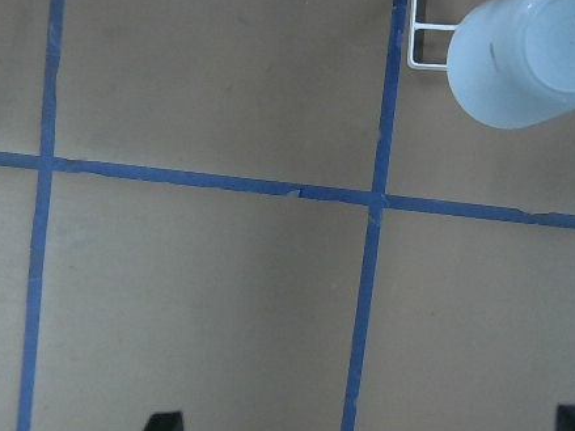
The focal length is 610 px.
**Question:** What depth would a depth sensor at the camera report for pixel column 29, row 38?
**Answer:** 43.0cm

**Question:** How far does the camera sit from pixel column 74, row 406?
**Answer:** 46.3cm

**Question:** Compute the depth of pixel column 329, row 236 in camera coordinates.
**Answer:** 43.9cm

